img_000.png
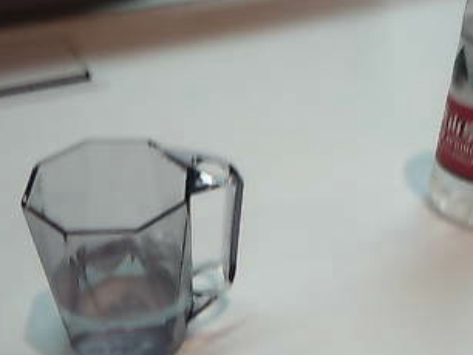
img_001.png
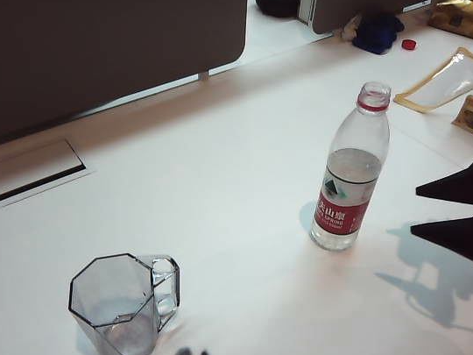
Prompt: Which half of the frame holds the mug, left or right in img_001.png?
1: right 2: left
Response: 2

